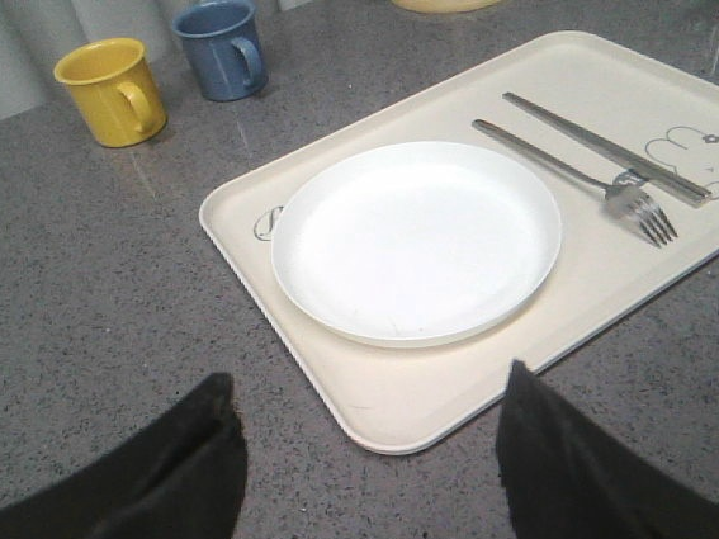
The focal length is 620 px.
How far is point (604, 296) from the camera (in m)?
0.361
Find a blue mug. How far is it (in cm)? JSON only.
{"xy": [216, 31], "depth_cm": 57.8}
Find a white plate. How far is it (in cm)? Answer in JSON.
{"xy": [414, 244], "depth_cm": 40.8}
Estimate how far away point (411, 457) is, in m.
0.308
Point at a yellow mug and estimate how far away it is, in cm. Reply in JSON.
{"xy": [105, 75], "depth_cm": 54.7}
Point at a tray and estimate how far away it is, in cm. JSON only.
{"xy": [396, 400], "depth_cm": 33.1}
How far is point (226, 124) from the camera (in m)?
0.553
